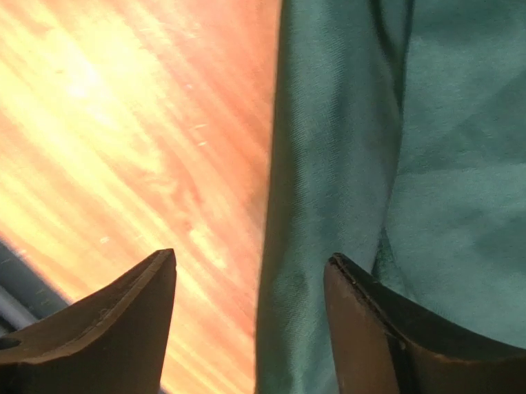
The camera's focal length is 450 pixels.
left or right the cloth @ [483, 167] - Right.
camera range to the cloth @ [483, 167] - 19.6 cm.
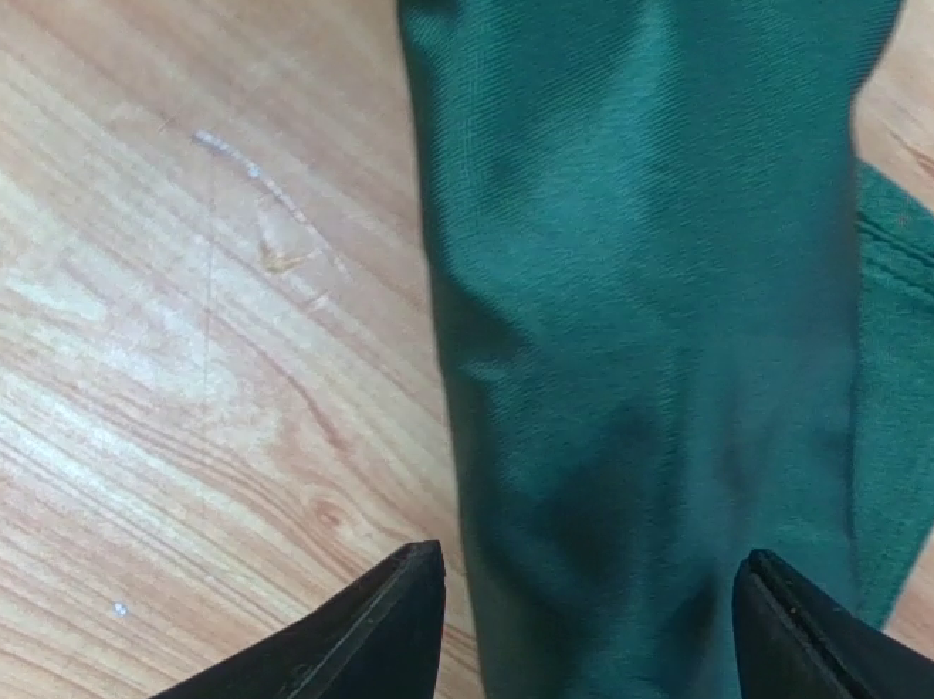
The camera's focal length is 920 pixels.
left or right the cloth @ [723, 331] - Right.
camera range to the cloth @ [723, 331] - 15.5 cm.
